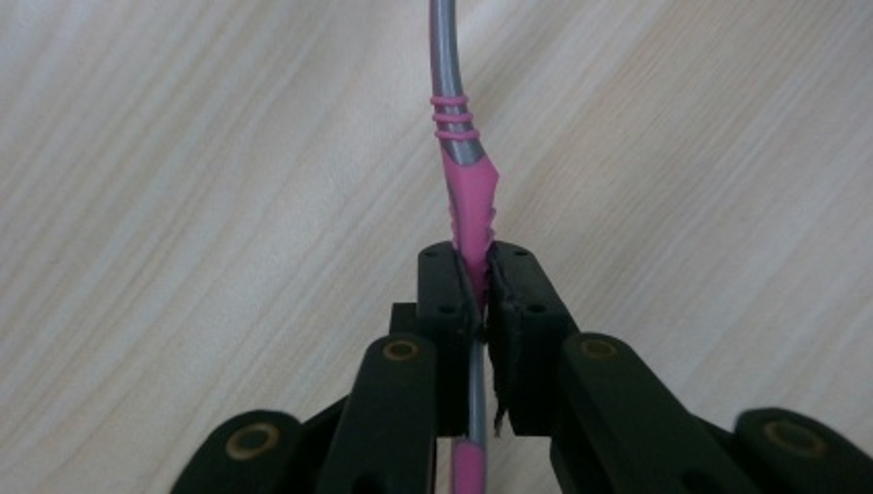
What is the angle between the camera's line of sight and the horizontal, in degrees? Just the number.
88
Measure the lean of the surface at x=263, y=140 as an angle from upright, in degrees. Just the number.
90
